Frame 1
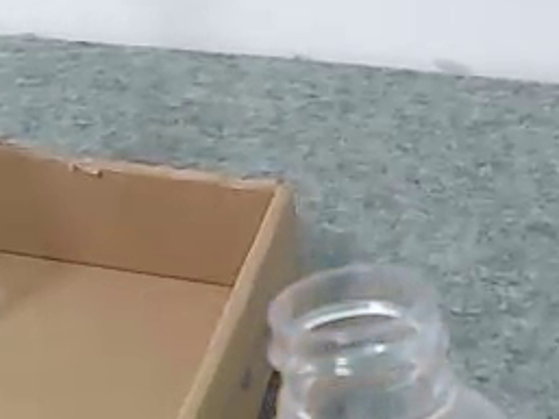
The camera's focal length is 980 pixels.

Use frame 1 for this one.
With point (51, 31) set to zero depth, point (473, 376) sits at -168 millimetres.
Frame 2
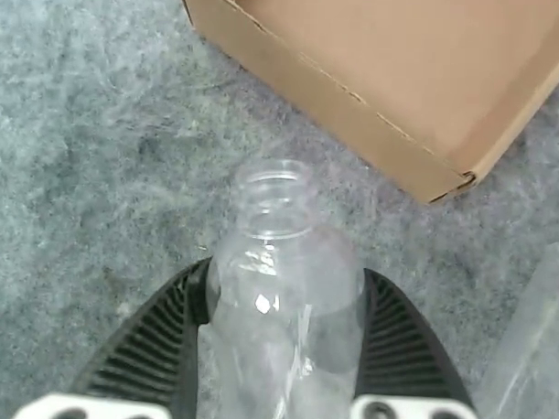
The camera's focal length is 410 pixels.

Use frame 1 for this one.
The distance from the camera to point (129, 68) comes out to 446 millimetres.
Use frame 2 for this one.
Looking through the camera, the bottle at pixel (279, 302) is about 115 millimetres away.
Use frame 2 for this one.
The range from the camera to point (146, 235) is 205 millimetres.
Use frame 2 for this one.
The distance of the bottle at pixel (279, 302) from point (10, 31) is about 218 millimetres.
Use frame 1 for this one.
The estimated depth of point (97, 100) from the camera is 432 millimetres.
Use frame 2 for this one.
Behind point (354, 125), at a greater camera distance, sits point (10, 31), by 42 millimetres.
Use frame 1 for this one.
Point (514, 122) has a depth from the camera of 394 millimetres.
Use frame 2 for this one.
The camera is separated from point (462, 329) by 195 millimetres.
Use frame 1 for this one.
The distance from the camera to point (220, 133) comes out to 408 millimetres.
